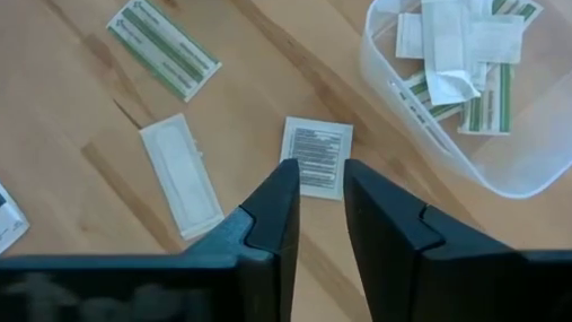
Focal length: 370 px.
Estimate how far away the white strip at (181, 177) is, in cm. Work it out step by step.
Real size ~ 3.5 cm
Edge pixels: (161, 186), (205, 168)
Apparent size = sqrt((205 - 161)**2 + (186 - 168)**2) = 48 px
Distance = focal length * real size / apparent size = 370 * 3.5 / 48 = 27.0 cm
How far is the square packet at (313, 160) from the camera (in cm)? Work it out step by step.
Real size ~ 5.6 cm
Edge pixels: (309, 195), (319, 121)
Apparent size = sqrt((319 - 309)**2 + (195 - 121)**2) = 75 px
Distance = focal length * real size / apparent size = 370 * 5.6 / 75 = 27.6 cm
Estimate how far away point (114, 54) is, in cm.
28.2
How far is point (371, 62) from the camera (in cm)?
23.7
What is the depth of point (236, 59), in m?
0.283
